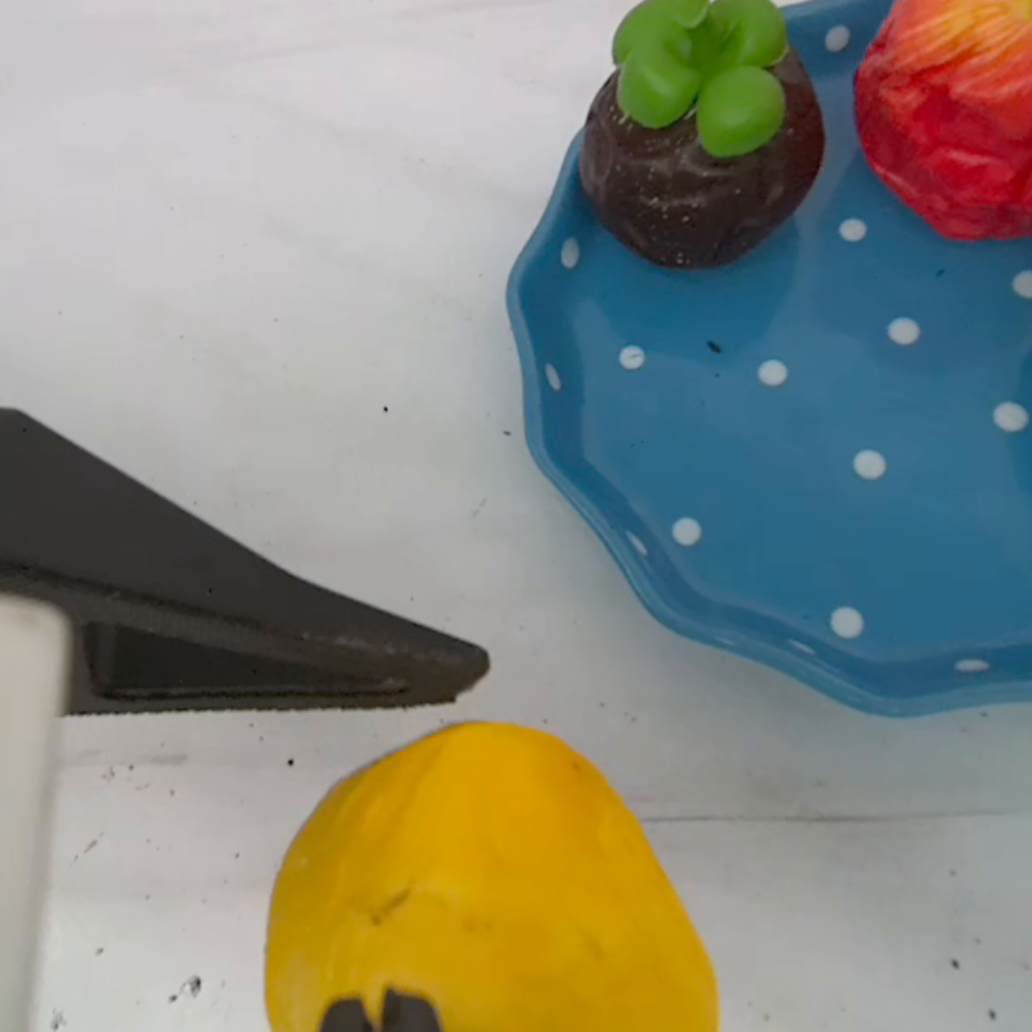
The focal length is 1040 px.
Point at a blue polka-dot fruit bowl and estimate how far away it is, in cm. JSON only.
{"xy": [847, 465], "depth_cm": 26.7}
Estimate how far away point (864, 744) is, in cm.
25.2
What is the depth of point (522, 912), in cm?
11.3
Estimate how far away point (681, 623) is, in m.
0.248
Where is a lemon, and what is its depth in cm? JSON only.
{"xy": [477, 889], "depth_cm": 11.3}
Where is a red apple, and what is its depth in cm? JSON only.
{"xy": [1021, 79], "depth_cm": 22.9}
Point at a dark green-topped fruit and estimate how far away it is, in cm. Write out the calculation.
Position in the image: (704, 124)
Opposite edges: (601, 92), (820, 166)
Size in pixels = √((820 − 601)² + (166 − 92)²) = 231 px
Physical size ≈ 5.8 cm
Distance from the camera = focal length × physical size ÷ size in pixels = 1040 × 5.8 ÷ 231 = 26.1 cm
